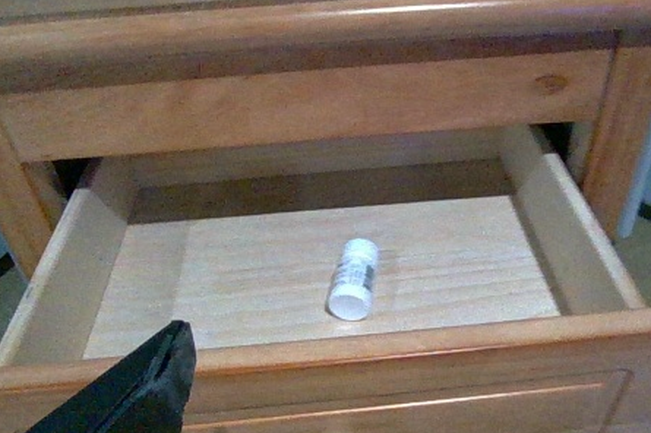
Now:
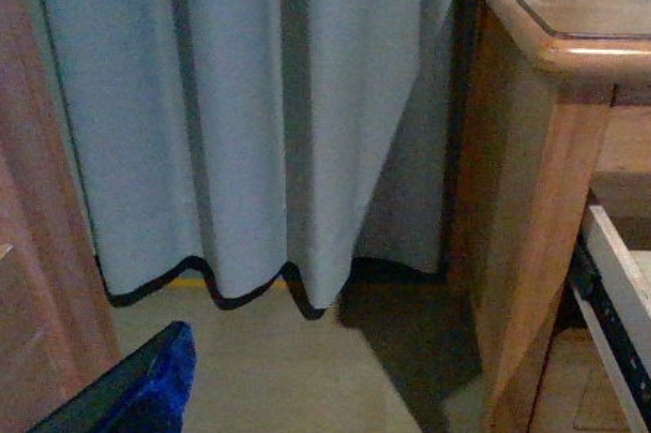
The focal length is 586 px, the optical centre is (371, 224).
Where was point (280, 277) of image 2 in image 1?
hidden
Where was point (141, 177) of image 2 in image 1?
hidden
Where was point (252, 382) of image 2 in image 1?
hidden
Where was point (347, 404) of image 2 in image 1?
hidden
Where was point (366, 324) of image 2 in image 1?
hidden
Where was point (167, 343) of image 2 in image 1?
on the gripper
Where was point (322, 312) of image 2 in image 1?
hidden
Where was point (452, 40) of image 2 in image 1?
hidden
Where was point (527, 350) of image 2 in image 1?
hidden
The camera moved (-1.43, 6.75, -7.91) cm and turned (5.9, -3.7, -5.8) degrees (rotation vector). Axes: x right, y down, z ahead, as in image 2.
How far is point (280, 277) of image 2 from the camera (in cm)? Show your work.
Match in image 1: hidden, so can't triangulate
Depth ≈ 94.8 cm
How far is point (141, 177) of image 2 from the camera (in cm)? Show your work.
Match in image 1: hidden, so can't triangulate
Depth ≈ 78.4 cm
